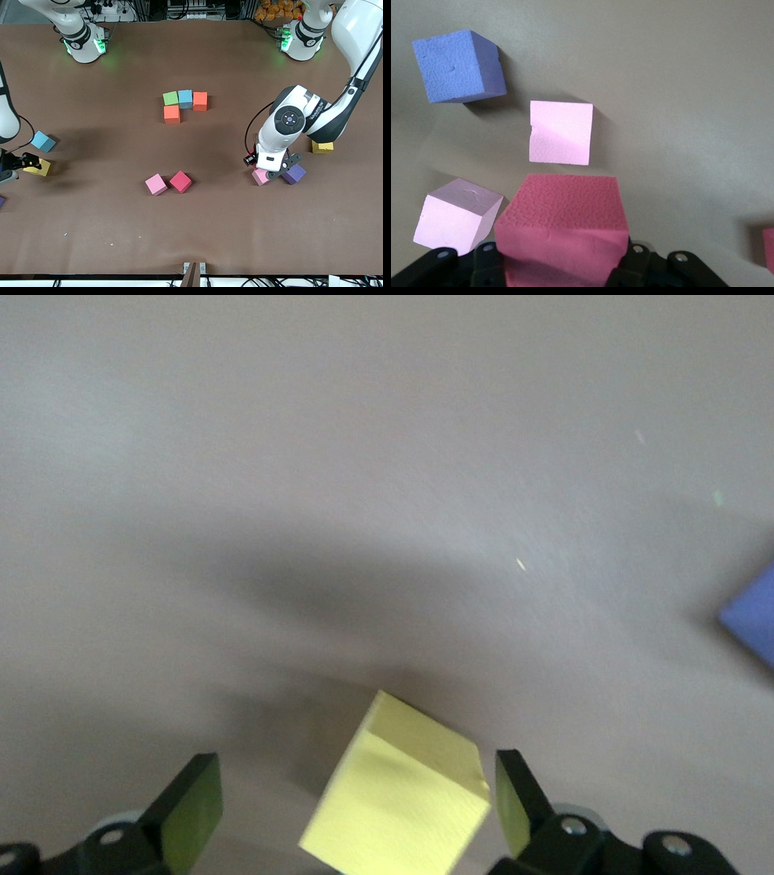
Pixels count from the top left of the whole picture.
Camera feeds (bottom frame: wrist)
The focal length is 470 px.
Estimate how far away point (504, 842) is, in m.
0.254
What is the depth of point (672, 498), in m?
0.237
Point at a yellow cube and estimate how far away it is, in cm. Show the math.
Pixel: (398, 804)
Edge pixels: (336, 767), (469, 840)
Span in the image = √((469 - 336)² + (840 - 767)²) = 152 px
Real span ≈ 6.4 cm
Distance = focal length × real span / span in the image = 470 × 6.4 / 152 = 19.8 cm
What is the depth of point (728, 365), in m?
0.232
